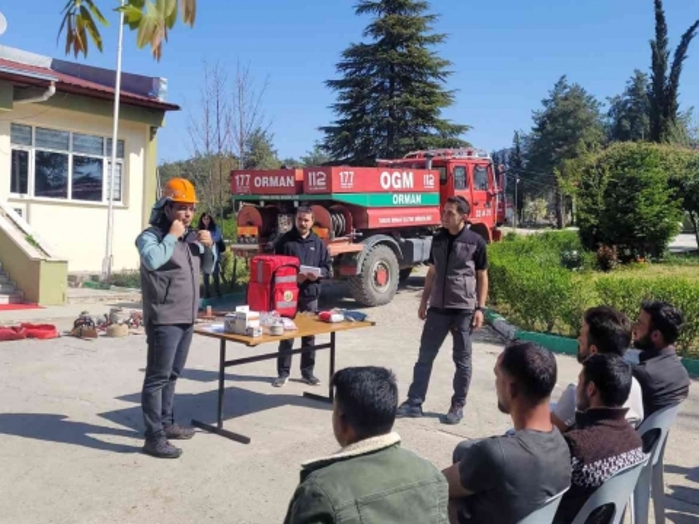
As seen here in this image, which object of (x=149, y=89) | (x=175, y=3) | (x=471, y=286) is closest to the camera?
(x=175, y=3)

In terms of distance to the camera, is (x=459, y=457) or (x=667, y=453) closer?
(x=459, y=457)

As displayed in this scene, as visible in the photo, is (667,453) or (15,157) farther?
(15,157)

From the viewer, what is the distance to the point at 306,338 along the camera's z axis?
6.62 meters

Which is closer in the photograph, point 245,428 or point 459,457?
point 459,457

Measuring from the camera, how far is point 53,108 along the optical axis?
14647 mm

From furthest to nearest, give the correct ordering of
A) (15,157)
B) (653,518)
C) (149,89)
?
(149,89), (15,157), (653,518)

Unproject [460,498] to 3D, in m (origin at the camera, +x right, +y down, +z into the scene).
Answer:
(0.39, 0.83, 2.49)

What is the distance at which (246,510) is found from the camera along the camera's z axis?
3.94 m

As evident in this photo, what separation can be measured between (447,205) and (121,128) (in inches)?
495

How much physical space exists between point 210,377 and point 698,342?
5.77 meters

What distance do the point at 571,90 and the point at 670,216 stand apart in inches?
1938

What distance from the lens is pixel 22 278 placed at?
469 inches

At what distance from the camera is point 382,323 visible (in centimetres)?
1053

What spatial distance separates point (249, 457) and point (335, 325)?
1.28 metres

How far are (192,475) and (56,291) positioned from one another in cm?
833

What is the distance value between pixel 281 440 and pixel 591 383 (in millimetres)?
2878

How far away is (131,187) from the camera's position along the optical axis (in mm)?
16566

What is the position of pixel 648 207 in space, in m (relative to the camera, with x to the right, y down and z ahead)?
(7.76, -1.42, 18.20)

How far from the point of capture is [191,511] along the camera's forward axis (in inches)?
153

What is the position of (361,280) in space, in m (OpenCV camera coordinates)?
(0.20, 0.29, 11.46)

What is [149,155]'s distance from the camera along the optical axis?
1692 centimetres

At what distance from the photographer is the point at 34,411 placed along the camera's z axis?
5.62 meters
